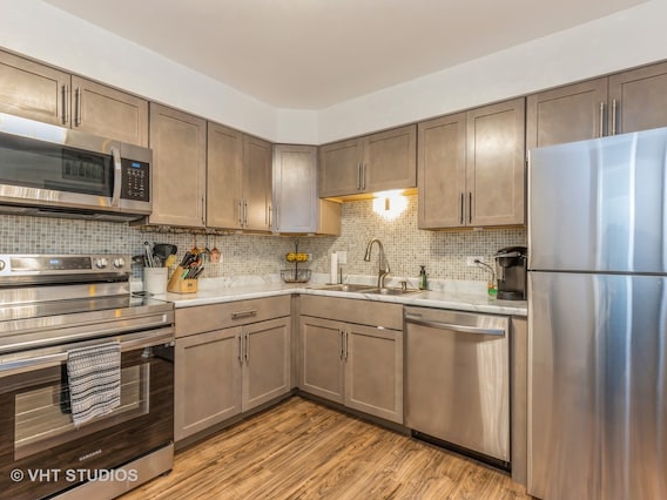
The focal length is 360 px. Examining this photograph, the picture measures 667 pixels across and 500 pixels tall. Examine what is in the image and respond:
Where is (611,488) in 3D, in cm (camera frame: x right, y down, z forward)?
(120, 103, 150)

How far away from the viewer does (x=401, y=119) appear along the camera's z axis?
2649 millimetres

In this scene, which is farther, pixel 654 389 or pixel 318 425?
pixel 318 425

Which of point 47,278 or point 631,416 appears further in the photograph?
point 47,278

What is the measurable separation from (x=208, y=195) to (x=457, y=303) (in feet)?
6.10

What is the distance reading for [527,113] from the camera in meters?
2.11

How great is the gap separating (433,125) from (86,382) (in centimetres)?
248

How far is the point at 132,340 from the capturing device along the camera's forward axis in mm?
1827

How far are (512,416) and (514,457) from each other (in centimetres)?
21

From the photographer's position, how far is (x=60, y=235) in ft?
7.20

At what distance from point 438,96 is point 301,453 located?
2.49 meters

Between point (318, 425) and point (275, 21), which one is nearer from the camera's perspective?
point (275, 21)

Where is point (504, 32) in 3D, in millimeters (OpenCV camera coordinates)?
(973, -1239, 2012)

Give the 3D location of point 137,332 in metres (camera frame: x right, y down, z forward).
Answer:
(-0.99, 0.42, 1.87)

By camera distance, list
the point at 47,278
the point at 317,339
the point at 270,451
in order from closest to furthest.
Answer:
1. the point at 47,278
2. the point at 270,451
3. the point at 317,339

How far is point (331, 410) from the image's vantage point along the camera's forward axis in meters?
2.77

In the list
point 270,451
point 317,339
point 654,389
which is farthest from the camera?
point 317,339

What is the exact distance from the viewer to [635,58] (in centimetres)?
177

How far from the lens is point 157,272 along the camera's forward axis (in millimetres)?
2513

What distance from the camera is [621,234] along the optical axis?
148 centimetres

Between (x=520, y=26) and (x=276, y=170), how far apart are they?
78.9 inches

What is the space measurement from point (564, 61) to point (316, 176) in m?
1.92

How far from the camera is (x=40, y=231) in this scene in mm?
2122
